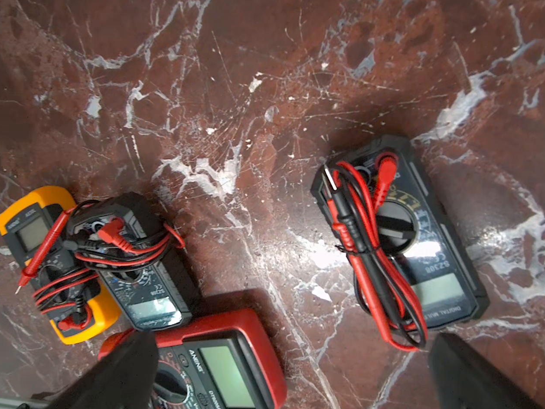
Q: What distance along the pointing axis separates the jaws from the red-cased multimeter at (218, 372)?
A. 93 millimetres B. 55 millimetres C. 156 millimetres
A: A
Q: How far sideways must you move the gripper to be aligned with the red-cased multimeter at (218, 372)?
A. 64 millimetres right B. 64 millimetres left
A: B
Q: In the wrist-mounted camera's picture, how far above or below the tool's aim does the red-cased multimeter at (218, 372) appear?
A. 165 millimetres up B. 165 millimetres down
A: B
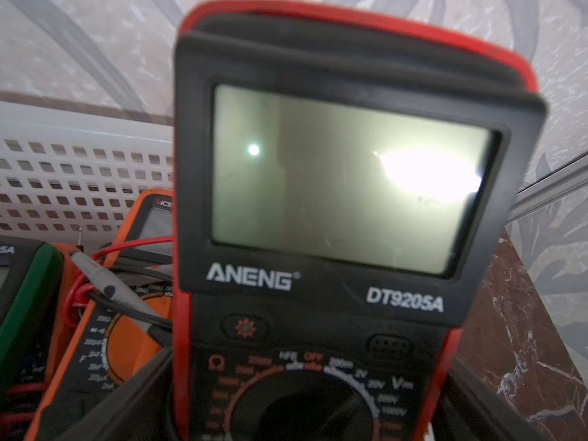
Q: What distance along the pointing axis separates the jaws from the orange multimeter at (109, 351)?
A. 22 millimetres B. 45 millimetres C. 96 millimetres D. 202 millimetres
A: A
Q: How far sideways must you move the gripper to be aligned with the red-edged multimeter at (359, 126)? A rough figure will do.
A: 12 millimetres right
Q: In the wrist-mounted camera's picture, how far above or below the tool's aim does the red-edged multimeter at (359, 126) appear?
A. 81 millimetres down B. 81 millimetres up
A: B
